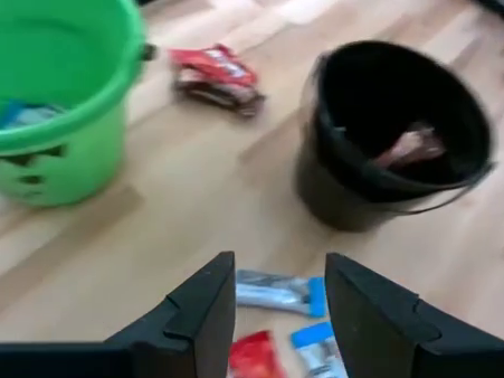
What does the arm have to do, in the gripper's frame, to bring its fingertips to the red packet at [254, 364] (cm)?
0.7 to the left, 15.0 down, 11.8 forward

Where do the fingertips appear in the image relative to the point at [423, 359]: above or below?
above

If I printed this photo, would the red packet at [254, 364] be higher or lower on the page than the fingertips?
lower

